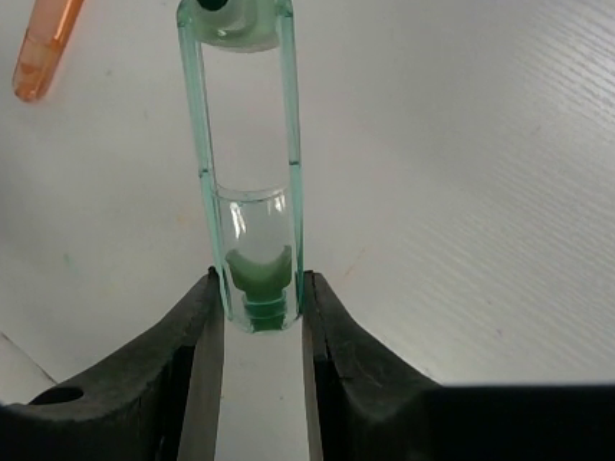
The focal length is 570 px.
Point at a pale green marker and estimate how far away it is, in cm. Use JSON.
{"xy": [260, 276], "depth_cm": 14.7}
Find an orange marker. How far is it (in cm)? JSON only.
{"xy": [52, 13], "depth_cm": 33.8}
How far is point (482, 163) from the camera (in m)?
0.275
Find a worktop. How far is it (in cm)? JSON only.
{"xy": [512, 78], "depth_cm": 26.8}
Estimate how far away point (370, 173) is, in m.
0.294
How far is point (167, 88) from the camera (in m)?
0.330
